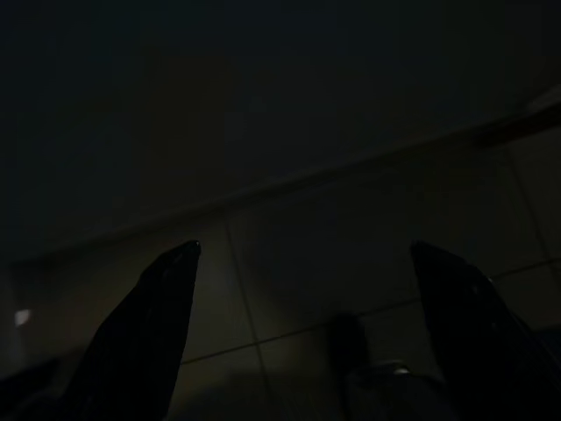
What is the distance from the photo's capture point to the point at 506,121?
0.65 metres

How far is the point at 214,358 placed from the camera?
684 mm

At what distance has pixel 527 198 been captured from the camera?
2.237 ft

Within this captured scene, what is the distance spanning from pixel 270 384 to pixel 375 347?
0.709 ft

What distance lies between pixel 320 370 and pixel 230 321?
0.655ft

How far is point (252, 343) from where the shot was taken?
686 millimetres

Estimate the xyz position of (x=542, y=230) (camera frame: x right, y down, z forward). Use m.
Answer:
(0.503, 0.035, 0.669)

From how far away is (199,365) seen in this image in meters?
0.68

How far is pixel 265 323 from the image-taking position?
27.15 inches

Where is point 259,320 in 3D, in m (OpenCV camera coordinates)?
(-0.044, 0.215, 0.691)

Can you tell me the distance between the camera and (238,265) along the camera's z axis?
70.7cm

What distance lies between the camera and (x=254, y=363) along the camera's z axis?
2.228 feet

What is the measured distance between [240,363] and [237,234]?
252 millimetres

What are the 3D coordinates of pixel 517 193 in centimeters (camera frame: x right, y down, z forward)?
(46.4, -3.6, 68.2)

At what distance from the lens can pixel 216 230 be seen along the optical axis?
0.72 m
